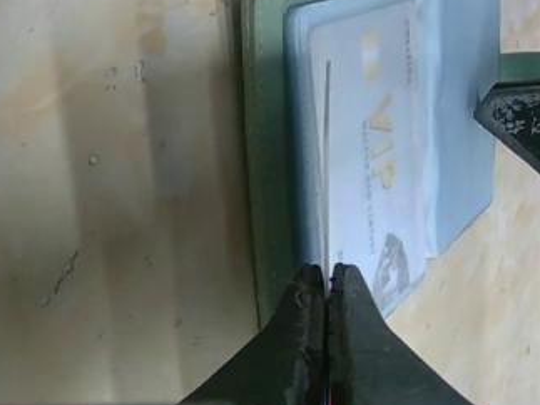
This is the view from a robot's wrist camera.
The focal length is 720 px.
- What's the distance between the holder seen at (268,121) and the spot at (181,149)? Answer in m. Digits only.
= 0.024
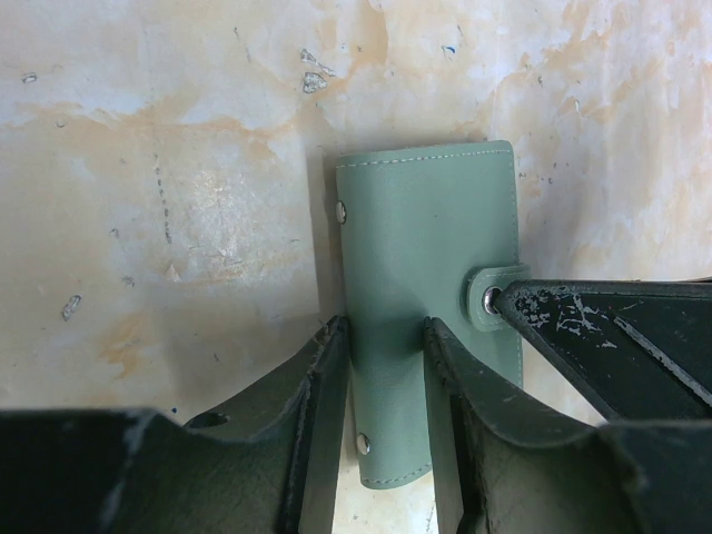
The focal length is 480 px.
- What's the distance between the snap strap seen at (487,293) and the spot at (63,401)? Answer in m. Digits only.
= 0.126
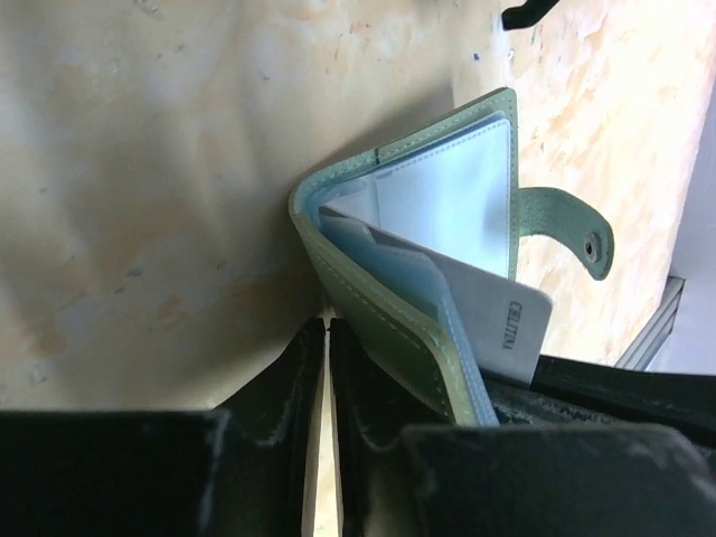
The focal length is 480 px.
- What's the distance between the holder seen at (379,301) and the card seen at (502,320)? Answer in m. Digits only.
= 0.027
